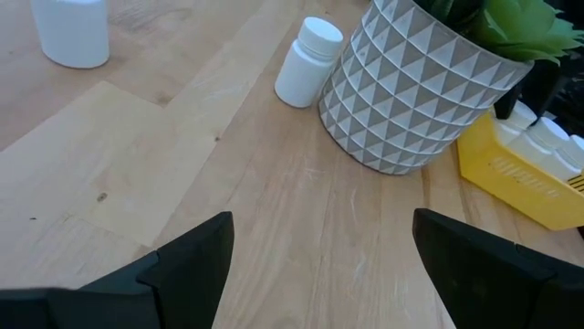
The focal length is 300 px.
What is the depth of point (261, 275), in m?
0.17
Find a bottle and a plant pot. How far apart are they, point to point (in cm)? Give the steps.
Bottle: at (308, 62), depth ≈ 24.5 cm
Plant pot: at (416, 81), depth ≈ 20.5 cm
Difference in the image plane ≈ 7.8 cm
Depth difference = 24.5 - 20.5 = 4.0 cm
Straight-line distance = √(difference in the image plane² + depth difference²) = √(7.8² + 4.0²) = 8.8 cm
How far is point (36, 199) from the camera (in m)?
0.15
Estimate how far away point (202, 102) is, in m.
0.24
